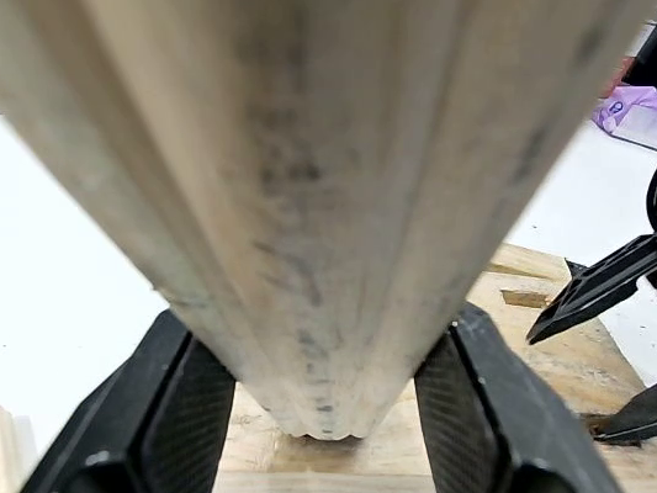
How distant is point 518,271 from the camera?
0.928 ft

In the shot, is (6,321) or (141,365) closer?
(141,365)

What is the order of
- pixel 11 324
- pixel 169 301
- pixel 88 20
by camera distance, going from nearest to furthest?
1. pixel 88 20
2. pixel 169 301
3. pixel 11 324

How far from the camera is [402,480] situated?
0.474ft

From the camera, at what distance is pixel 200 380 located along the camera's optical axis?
0.216 ft

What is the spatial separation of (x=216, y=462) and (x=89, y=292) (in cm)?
16.6

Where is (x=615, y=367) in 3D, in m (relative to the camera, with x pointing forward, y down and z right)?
(0.225, 0.076, 0.179)

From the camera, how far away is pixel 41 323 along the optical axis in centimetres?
18.1

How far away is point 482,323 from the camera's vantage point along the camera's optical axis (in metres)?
0.067

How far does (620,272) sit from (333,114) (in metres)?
0.206

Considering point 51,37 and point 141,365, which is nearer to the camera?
point 51,37

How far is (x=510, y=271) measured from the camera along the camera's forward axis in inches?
11.13

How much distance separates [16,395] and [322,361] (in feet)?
0.535

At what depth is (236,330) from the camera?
0.200 ft

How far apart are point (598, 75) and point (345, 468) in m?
0.149

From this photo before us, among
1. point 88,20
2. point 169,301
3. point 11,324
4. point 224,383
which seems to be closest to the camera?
point 88,20

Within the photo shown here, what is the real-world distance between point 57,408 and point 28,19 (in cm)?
17.8

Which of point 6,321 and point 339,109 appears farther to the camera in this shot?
point 6,321

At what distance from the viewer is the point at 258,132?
0.110ft

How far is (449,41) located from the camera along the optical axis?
3.0 cm

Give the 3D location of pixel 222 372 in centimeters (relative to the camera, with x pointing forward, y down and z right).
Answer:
(7.4, 2.6, -2.1)

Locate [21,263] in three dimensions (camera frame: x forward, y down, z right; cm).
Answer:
(20.4, 0.9, -16.5)

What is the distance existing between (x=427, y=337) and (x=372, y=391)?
0.024m
